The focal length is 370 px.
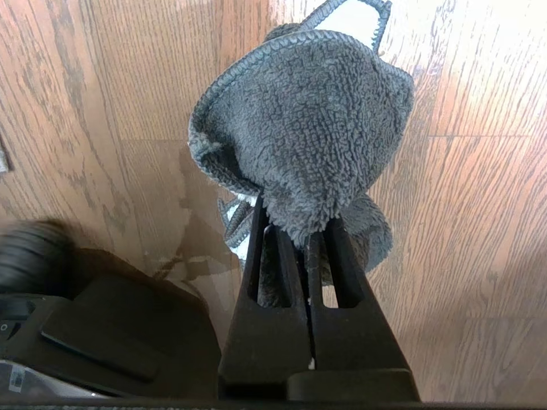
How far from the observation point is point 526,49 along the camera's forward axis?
1.327ft

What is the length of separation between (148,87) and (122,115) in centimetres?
4.9

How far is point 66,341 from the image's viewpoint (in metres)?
0.319

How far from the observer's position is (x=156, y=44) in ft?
1.304

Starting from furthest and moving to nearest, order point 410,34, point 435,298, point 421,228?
point 435,298 > point 421,228 > point 410,34

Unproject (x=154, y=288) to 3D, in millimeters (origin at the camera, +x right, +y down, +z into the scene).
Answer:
(-181, 125, 553)

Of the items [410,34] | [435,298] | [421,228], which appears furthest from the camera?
[435,298]

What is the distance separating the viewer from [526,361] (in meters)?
0.654

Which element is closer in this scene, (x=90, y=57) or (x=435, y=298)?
(x=90, y=57)

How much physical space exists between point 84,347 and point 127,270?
0.225 meters

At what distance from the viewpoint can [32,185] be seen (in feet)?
1.574

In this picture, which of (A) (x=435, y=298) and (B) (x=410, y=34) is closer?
(B) (x=410, y=34)

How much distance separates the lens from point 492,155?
1.533 ft

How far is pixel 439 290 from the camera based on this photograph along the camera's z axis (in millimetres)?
580

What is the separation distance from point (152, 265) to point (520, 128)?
521 mm

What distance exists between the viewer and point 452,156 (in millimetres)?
469

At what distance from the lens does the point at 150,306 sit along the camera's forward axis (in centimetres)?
50.7

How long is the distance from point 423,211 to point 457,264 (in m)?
0.115

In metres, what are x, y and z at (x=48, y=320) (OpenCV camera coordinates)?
(-0.206, 0.105, 0.327)

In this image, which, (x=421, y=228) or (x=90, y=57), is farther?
(x=421, y=228)

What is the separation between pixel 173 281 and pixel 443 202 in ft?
1.323

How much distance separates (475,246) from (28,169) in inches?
24.60

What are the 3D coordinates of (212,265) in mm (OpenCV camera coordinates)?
(-91, 88, 542)
